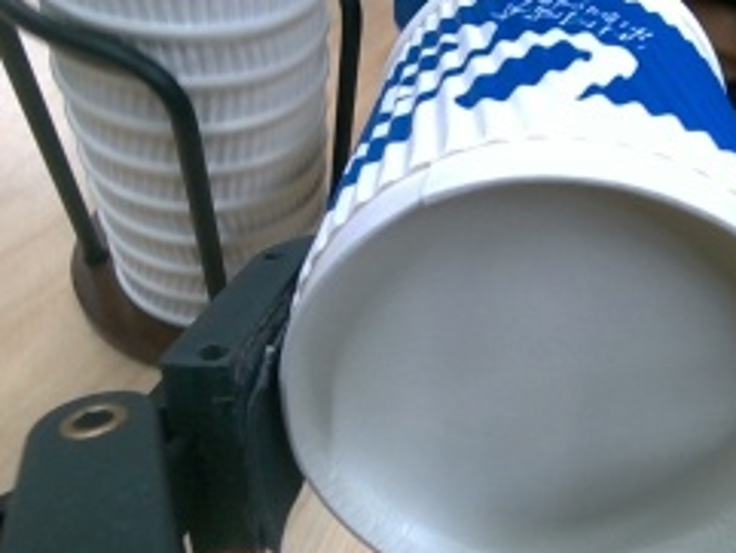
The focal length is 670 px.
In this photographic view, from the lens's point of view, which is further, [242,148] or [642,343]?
[242,148]

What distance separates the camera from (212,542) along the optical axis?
7.8 cm

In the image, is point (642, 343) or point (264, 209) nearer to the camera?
point (642, 343)

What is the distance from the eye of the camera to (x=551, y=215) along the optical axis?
6.0cm

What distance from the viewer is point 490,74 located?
0.07 meters

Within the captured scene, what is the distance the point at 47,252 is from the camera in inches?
11.37

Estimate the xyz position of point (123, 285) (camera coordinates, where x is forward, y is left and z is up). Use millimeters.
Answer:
(261, 88, -3)

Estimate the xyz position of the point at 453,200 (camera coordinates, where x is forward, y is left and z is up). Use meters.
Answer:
(0.061, -0.008, 0.007)

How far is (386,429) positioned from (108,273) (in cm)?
21.6

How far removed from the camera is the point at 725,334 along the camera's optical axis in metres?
0.06

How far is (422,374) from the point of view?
0.07 m

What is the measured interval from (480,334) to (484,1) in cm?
5.1

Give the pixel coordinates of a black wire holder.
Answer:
(190, 145)

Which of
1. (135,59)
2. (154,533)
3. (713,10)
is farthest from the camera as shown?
(713,10)

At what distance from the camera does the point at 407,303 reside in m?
0.07

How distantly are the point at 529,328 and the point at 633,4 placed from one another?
51 mm

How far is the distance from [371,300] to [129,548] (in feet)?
0.10

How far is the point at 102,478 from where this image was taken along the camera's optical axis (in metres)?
0.06
